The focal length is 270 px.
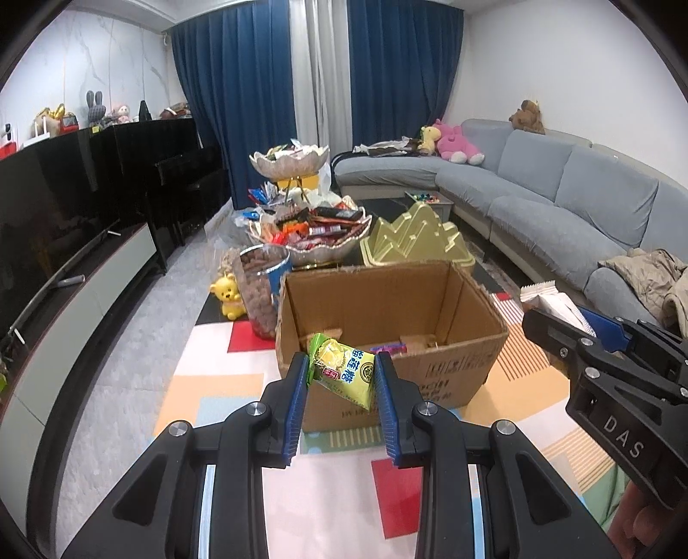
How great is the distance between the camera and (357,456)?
0.909ft

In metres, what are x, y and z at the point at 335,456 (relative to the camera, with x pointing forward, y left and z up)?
(0.279, 0.007, -0.201)

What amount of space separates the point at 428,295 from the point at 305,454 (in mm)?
276

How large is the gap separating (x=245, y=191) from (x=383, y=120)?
1.568m

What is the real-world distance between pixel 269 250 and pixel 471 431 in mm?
427

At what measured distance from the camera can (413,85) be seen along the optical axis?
2014 mm

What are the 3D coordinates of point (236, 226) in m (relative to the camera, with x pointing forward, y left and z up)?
(0.594, 0.254, 0.160)

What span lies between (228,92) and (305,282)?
261.1 centimetres

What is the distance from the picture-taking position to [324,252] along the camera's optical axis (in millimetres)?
496

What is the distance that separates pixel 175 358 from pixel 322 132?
227.1 centimetres

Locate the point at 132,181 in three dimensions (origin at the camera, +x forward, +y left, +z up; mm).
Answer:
(1169, 1314, 696)

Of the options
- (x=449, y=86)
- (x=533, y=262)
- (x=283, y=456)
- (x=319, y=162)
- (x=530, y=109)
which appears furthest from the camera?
(x=449, y=86)

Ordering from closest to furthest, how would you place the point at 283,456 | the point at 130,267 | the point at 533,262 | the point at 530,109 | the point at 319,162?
the point at 283,456, the point at 319,162, the point at 533,262, the point at 130,267, the point at 530,109

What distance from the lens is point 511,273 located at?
1255mm

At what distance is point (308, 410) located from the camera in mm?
265

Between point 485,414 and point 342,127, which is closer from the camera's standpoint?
point 485,414

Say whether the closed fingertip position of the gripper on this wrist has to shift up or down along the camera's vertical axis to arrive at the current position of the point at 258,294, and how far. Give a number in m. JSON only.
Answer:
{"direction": "up", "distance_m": 0.032}

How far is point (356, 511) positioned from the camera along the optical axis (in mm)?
218

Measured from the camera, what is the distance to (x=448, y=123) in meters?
2.284

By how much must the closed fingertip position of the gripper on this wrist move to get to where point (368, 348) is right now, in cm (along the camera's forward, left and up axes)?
(27.7, -4.4, -5.4)

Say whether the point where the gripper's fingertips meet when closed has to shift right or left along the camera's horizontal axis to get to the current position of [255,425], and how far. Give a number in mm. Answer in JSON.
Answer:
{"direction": "left", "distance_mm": 26}

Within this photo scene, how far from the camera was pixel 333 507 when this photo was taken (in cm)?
22.4

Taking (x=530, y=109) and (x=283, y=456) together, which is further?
(x=530, y=109)

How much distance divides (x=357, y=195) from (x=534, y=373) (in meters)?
1.764

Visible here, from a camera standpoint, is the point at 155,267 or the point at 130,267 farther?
the point at 155,267

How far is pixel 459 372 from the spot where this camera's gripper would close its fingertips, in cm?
18.5

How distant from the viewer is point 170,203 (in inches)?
63.11
